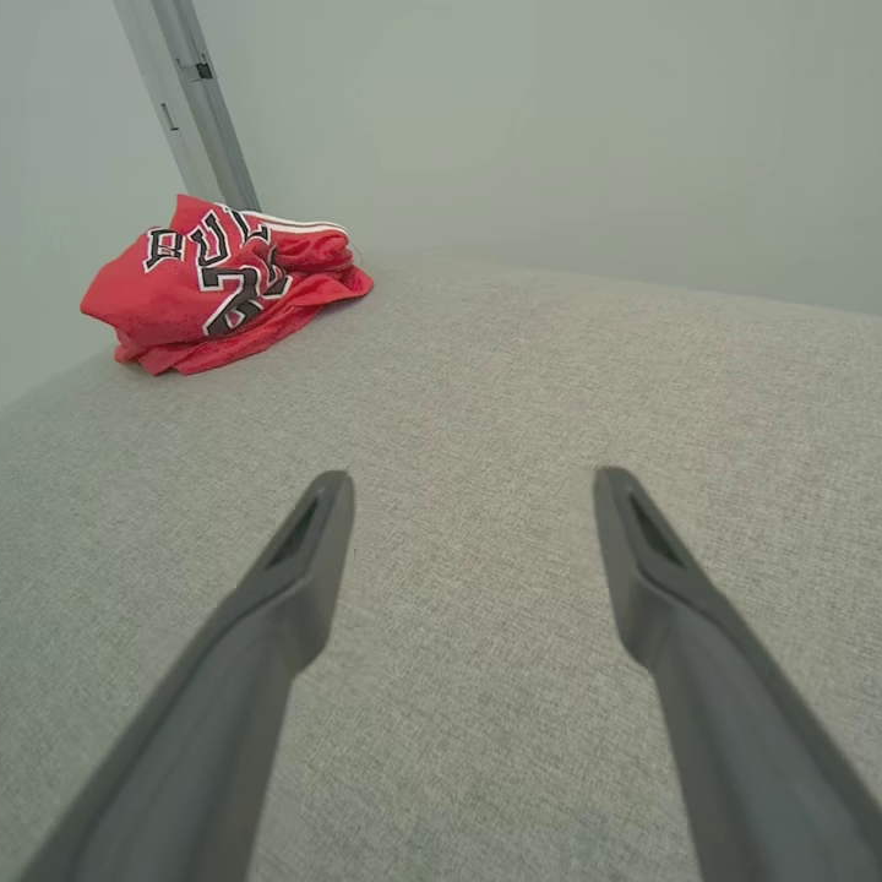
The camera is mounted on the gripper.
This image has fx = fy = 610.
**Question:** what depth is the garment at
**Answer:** roughly 402 mm

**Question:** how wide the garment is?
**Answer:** roughly 167 mm

